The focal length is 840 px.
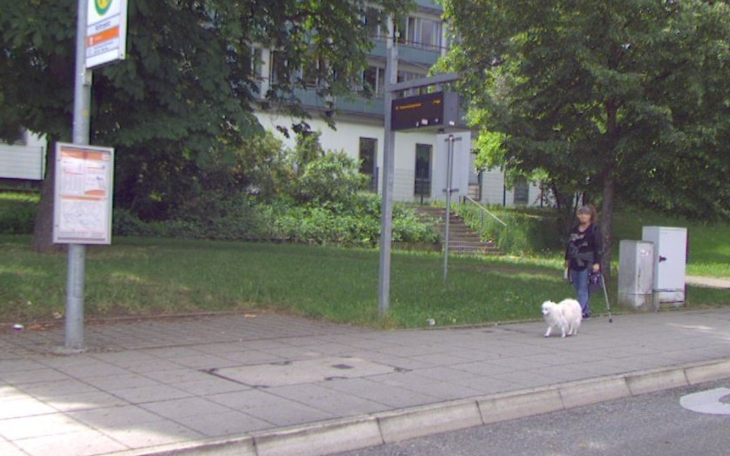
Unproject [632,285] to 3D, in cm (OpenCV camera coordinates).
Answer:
(423, 88, 1370)

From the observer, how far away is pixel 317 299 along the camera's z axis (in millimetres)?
11348

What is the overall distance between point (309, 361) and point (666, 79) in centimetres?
1199

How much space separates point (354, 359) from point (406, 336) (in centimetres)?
160

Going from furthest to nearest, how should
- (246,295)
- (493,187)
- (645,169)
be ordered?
(493,187)
(645,169)
(246,295)

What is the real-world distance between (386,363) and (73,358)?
2.71 meters

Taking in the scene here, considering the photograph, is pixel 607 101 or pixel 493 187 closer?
pixel 607 101

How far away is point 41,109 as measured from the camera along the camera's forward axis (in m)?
13.3

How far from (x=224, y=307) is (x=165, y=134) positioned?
10.7 feet

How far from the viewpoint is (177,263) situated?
12.9m

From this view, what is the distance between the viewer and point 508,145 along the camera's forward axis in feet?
54.7

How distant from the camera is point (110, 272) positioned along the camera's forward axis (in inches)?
460

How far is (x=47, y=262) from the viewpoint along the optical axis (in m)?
11.9

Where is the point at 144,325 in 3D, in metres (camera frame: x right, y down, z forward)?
(-2.51, 1.06, 9.41)

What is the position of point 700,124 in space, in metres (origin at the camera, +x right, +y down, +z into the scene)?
(5.67, -1.70, 14.76)

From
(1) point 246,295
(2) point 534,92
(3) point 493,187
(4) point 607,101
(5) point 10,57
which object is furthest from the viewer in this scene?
(3) point 493,187

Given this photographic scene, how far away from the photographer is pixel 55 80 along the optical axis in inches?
512

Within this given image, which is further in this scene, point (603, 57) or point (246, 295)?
point (603, 57)

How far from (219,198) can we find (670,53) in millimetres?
14217

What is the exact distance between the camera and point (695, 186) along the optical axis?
52.9ft

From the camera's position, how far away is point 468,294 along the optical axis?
42.0 feet

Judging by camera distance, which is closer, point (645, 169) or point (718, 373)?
point (718, 373)

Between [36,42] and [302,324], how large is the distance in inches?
198
